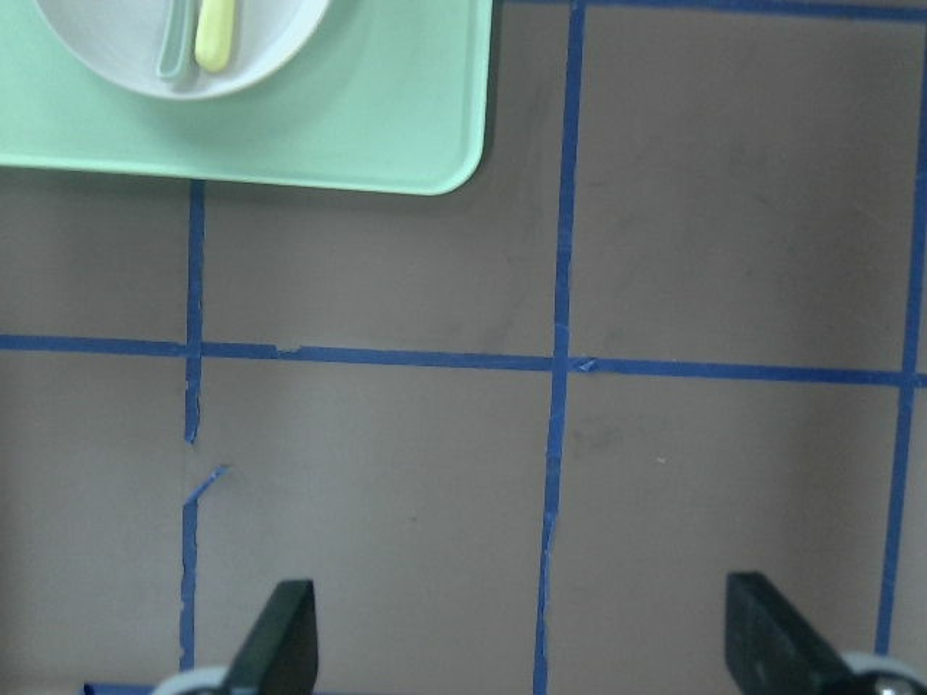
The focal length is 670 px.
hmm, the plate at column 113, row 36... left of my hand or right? left
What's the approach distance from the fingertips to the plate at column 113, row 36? 290 millimeters
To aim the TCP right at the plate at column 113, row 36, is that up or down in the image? up
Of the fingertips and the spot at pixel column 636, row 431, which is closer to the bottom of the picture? the fingertips
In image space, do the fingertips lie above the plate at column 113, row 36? no
